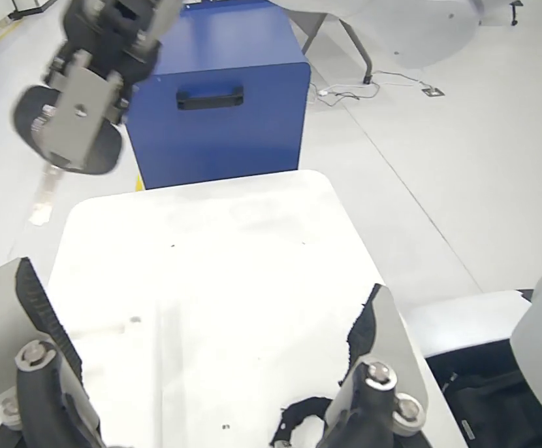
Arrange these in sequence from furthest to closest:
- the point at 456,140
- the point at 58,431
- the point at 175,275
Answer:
1. the point at 456,140
2. the point at 175,275
3. the point at 58,431

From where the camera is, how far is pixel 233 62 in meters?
0.674

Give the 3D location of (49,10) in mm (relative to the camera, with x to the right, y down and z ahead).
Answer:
(-3242, -3226, 4360)

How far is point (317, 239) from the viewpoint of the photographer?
24.27 inches

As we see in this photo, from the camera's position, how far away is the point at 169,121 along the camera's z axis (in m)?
0.688

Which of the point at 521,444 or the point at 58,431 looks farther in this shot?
the point at 521,444

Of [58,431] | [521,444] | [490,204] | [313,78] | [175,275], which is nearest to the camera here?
[58,431]

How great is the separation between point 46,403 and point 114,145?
149 millimetres

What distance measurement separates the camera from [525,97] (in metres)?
2.570

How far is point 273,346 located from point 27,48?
4.485 m

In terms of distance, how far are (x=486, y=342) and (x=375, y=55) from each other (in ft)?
9.332

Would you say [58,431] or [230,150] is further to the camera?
[230,150]

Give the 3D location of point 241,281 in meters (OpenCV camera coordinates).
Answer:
(-0.049, 0.098, 0.535)

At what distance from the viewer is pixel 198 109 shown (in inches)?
26.26

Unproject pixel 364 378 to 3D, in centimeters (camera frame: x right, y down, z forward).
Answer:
(2.4, 4.0, 8.1)

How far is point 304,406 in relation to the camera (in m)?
0.376

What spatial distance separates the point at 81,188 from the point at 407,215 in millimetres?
1692

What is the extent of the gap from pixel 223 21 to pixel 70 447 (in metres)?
1.071

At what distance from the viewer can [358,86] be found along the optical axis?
257.7cm

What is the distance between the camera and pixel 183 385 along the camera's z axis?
395 mm

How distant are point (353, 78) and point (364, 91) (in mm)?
232

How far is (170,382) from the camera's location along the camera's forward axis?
396mm

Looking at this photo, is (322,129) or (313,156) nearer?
(313,156)
